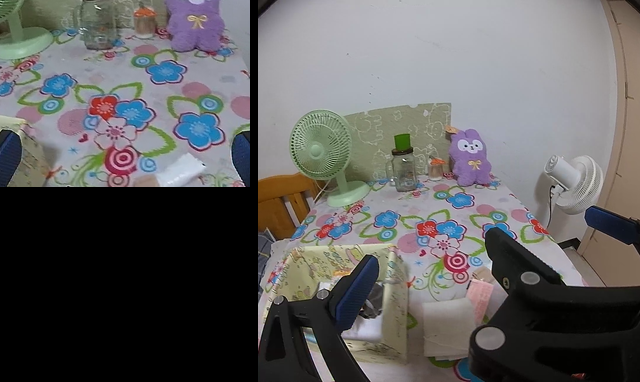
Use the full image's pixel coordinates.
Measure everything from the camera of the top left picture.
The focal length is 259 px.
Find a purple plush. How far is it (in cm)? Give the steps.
Location: (195, 12)
Endpoints: (168, 14), (220, 9)
Apparent span = sqrt((220 - 168)**2 + (14 - 9)**2) = 52 px
Physical span ~ 12.7 cm
Distance = focal length * physical span / apparent span = 259 * 12.7 / 52 = 63.3 cm
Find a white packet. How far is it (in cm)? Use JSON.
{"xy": [180, 171], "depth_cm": 29.6}
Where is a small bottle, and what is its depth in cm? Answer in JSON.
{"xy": [143, 22], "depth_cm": 65.2}
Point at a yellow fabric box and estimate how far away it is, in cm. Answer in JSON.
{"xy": [29, 175], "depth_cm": 26.5}
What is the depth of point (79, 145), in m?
0.368
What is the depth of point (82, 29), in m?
0.619
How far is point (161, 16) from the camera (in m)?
0.729
